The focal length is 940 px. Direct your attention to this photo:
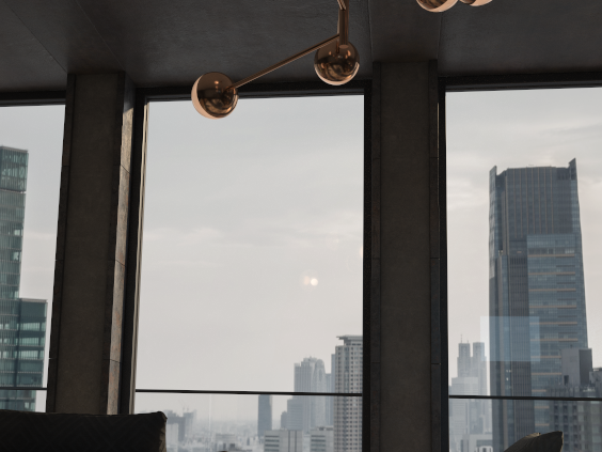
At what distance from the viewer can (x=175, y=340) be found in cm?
577

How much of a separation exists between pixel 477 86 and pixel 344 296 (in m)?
1.54

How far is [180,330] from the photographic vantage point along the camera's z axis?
5.78m

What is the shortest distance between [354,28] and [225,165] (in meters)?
1.26

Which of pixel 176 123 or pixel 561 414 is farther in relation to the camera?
pixel 176 123

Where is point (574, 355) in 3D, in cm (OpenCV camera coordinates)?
(158, 75, 551)

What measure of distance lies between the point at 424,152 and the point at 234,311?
149cm

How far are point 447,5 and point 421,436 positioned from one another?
2503 millimetres

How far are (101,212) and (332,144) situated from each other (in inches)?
58.8

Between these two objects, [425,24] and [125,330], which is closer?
[425,24]

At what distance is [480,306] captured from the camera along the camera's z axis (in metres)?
5.63

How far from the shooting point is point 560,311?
18.3 ft

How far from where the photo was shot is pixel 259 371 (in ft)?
18.6

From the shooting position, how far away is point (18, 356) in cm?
585

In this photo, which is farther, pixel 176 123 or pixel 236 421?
pixel 176 123

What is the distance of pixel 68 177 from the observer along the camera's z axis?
5.79m

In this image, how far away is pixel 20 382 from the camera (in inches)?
229

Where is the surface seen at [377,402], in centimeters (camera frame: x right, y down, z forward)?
(43, 99, 527)

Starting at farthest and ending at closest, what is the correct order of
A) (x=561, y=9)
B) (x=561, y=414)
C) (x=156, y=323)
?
(x=156, y=323)
(x=561, y=414)
(x=561, y=9)

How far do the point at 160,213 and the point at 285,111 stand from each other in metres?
1.02

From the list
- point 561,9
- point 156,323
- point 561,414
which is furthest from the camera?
point 156,323

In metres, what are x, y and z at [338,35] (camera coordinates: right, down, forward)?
(0.13, -0.65, 3.28)

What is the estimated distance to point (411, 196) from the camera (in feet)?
18.2
